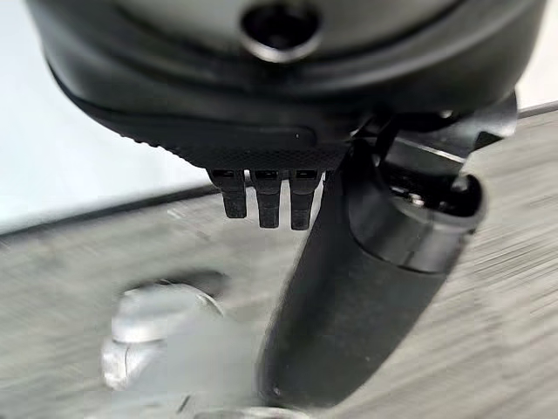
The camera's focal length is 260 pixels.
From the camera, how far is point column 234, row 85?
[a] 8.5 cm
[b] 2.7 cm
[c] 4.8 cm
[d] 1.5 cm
c
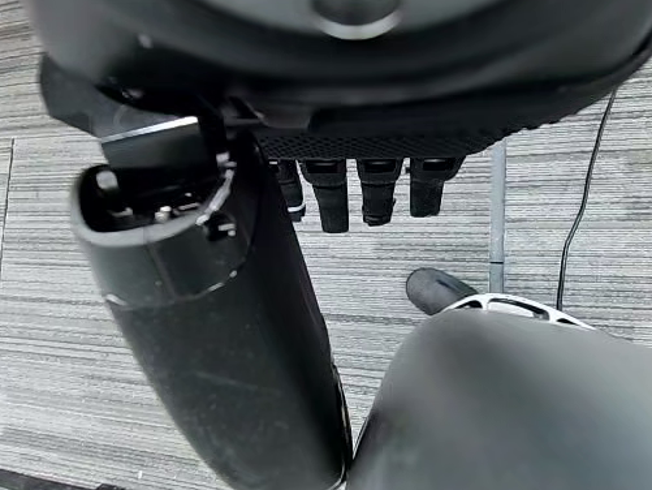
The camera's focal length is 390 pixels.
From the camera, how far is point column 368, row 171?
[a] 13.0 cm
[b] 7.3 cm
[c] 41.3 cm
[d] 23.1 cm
a
